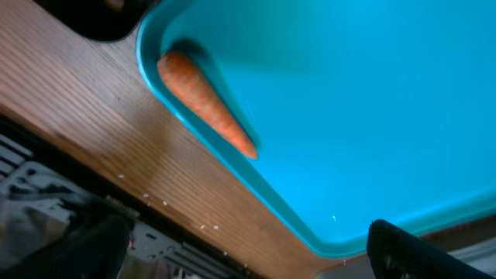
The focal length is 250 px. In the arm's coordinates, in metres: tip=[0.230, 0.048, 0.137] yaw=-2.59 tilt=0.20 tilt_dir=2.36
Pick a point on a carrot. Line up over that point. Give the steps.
Carrot: pixel (184, 80)
Where the gripper would land: (240, 73)
Error right in the picture ≈ -0.041 m
Error up in the picture ≈ 0.005 m, ignoring height (the point only appears below the landing spot because of the viewpoint)
Picture right, in the arm's axes = (cos(yaw), sin(yaw)) = (cos(-2.59), sin(-2.59)) = (-0.852, -0.524)
Picture up, in the arm's axes = (-sin(yaw), cos(yaw)) = (0.524, -0.852)
Move = error right · picture right + error up · picture up = -0.041 · (-0.852, -0.524) + 0.005 · (0.524, -0.852) = (0.038, 0.017) m
Goal = tip + move = (0.230, 0.048) + (0.038, 0.017) = (0.268, 0.065) m
Length of the move = √(0.038² + 0.017²) = 0.042 m
Lined up already (within 0.02 m)? 0.042 ≥ 0.02, so no
